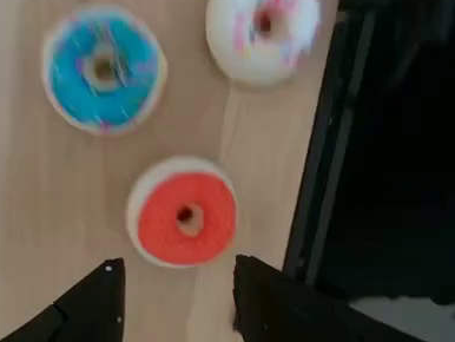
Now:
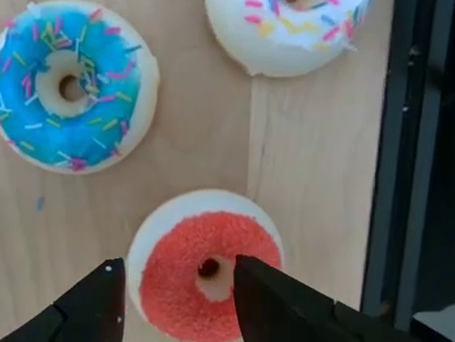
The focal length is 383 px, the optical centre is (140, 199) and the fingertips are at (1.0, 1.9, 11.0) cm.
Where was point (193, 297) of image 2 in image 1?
[173, 231]
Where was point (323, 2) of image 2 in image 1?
[283, 39]
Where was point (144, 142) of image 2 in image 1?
[151, 117]
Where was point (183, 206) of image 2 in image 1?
[173, 166]
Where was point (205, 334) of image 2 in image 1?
[179, 258]
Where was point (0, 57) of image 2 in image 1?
[61, 42]
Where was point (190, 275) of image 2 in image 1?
[172, 215]
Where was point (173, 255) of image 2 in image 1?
[162, 200]
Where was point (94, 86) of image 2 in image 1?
[125, 73]
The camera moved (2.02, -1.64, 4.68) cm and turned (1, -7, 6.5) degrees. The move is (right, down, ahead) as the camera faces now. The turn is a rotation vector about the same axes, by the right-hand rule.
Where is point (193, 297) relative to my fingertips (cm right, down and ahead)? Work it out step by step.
Same point in image 1: (173, 231)
Lens distortion: small
Corrected for the turn = (173, 231) rotated by (-1, 7, -6.5) degrees = (225, 232)
Disparity in y = 232 − 297 = -65 px
Pixels from centre = 232 − 199 = 33 px
Depth = (focal length × move down − pixels from centre × move ahead) / disparity = (383 × (-1.64) − 33 × 4.68) / (-65) = (-628.12 − 154.44) / (-65) = -782.56 / (-65) = 12.0 cm
Right of the camera = (x − centre x) × depth / focal length = (193 − 140) × 12.0 / 383 = 1.7 cm
Down from the camera = (y − centre y) × depth / focal length = (297 − 199) × 12.0 / 383 = 3.1 cm
From the fingertips = (right, down, depth) − fingertips = (1.7, 3.1, 12.0) − (1.0, 1.9, 11.0) = (0.7, 1.2, 1.0) cm
Between the fingers? maybe
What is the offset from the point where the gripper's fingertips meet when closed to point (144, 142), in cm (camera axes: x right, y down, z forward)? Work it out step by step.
Same point in image 1: (151, 117)
Lens distortion: small
Corrected for the turn = (151, 117) rotated by (-1, 7, -6.5) degrees = (189, 120)
Disparity in x = 189 − 144 = 45 px
Pixels from centre = 189 − 140 = 49 px
Depth = (focal length × move right − pixels from centre × move ahead) / disparity = (383 × 2.02 − 49 × 4.68) / 45 = (773.66 − 229.32) / 45 = 544.34 / 45 = 12.1 cm
Right of the camera = (x − centre x) × depth / focal length = (144 − 140) × 12.1 / 383 = 0.1 cm
Down from the camera = (y − centre y) × depth / focal length = (142 − 199) × 12.1 / 383 = -1.8 cm
From the fingertips = (right, down, depth) − fingertips = (0.1, -1.8, 12.1) − (1.0, 1.9, 11.0) = (-0.9, -3.7, 1.1) cm
Between the fingers? no
